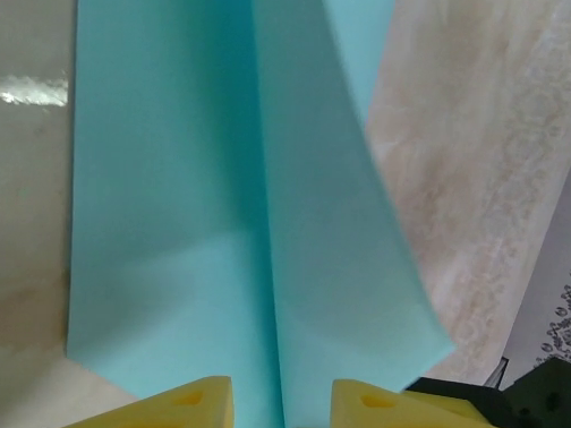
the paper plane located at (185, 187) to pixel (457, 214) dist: 200mm
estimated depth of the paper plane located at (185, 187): 102mm
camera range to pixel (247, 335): 136mm
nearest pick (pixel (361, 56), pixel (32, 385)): pixel (32, 385)
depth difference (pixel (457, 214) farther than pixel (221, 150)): 154mm
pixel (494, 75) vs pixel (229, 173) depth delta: 126mm
